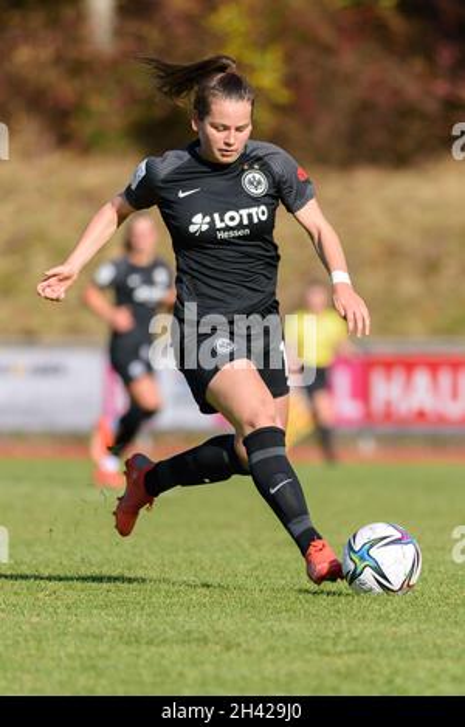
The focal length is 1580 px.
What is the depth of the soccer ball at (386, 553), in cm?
639.1
